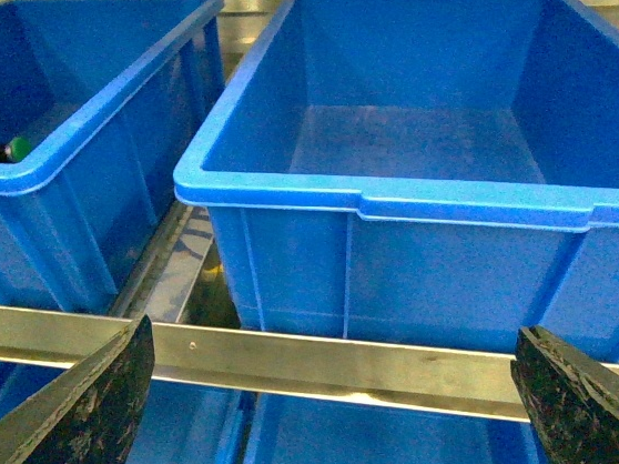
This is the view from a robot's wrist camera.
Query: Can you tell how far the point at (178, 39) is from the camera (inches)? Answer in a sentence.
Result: Measured from the camera, the point at (178, 39) is 19.0 in away.
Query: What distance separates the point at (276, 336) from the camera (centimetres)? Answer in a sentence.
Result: The camera is separated from the point at (276, 336) by 33.0 cm.
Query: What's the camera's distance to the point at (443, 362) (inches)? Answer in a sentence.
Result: From where the picture was taken, the point at (443, 362) is about 12.5 in away.
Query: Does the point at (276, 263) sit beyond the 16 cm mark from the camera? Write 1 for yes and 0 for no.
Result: 1
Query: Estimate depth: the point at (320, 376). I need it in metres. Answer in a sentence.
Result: Looking through the camera, the point at (320, 376) is about 0.349 m away.
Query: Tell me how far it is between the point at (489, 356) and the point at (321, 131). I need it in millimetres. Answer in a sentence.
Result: The real-world distance between the point at (489, 356) and the point at (321, 131) is approximately 438 mm.
